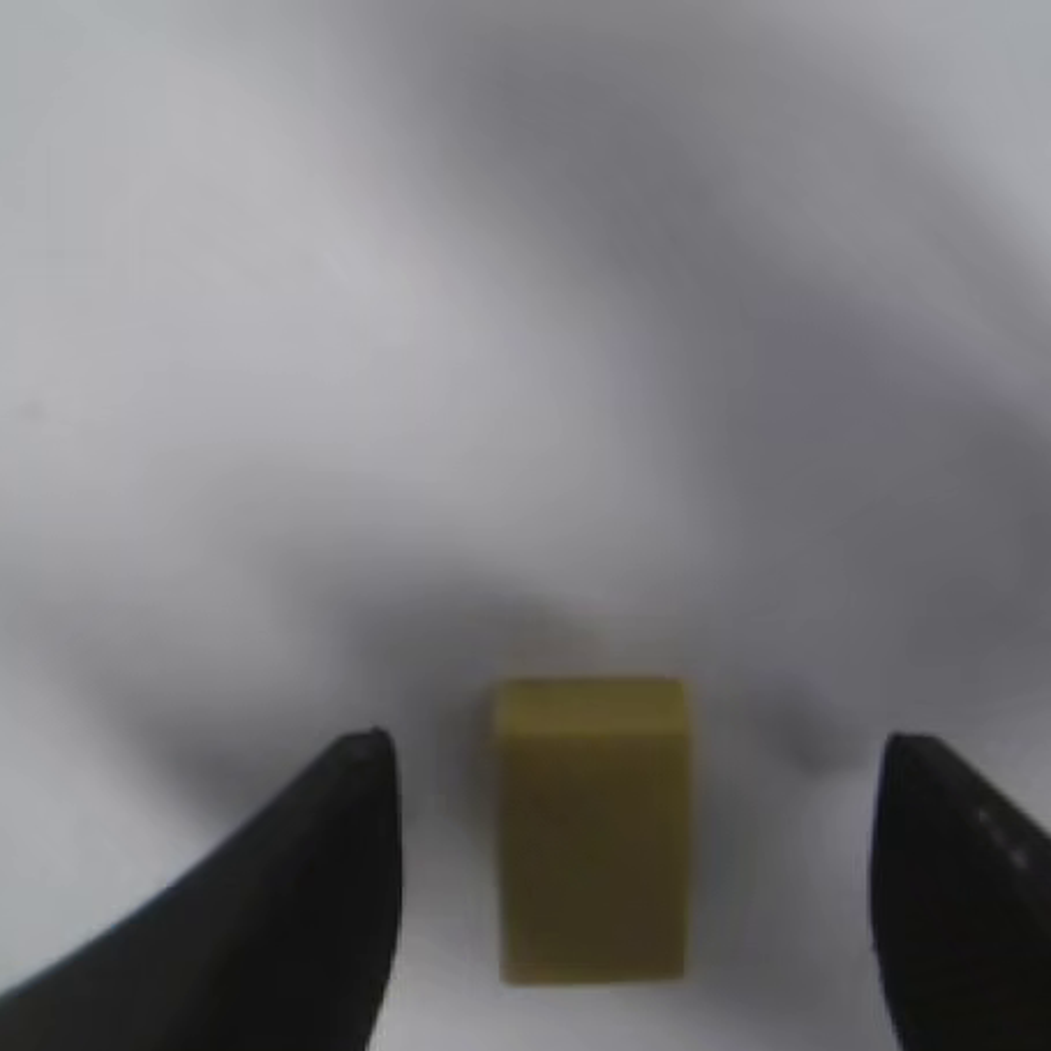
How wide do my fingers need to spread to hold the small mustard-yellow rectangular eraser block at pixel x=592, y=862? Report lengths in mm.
around 21 mm
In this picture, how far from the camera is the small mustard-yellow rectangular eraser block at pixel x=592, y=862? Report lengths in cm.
around 12.5 cm
